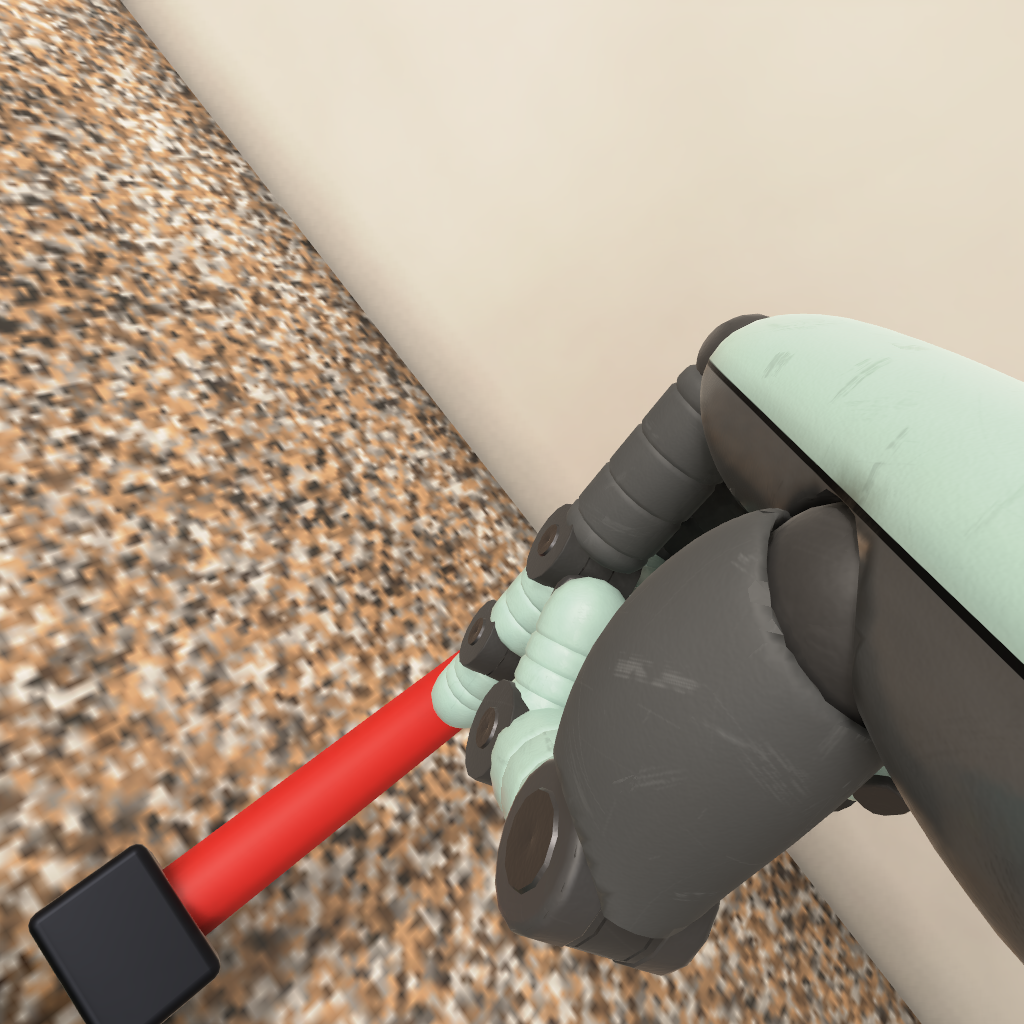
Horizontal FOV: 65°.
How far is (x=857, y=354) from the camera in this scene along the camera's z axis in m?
0.090

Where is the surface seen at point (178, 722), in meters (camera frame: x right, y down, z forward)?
(-0.120, 0.076, 0.289)

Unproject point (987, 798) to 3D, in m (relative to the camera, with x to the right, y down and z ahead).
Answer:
(0.032, 0.019, 0.054)

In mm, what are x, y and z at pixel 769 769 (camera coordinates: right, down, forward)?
(24, 24, 75)

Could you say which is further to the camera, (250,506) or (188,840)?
(250,506)

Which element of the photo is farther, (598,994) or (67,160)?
(67,160)

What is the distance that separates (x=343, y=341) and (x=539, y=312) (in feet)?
0.393

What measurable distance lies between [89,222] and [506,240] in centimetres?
20.9

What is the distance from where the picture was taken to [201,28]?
0.494 meters

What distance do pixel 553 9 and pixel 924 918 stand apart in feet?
1.544

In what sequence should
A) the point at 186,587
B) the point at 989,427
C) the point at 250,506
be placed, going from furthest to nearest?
the point at 250,506 → the point at 186,587 → the point at 989,427

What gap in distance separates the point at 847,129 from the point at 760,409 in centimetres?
27.7

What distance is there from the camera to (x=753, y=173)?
1.110 ft

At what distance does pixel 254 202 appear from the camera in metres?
0.488

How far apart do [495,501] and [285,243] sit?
0.202 metres

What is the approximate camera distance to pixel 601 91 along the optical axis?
36.4 cm

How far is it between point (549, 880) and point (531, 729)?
3.1 centimetres

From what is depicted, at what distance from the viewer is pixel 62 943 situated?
7.64 inches

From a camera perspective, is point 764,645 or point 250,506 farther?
point 250,506

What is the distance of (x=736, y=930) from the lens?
0.382 metres

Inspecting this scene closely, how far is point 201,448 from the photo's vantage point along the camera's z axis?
1.190ft

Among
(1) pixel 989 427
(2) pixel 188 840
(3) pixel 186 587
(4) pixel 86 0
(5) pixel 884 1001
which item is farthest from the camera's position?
(4) pixel 86 0

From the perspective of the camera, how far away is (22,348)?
33.9 centimetres
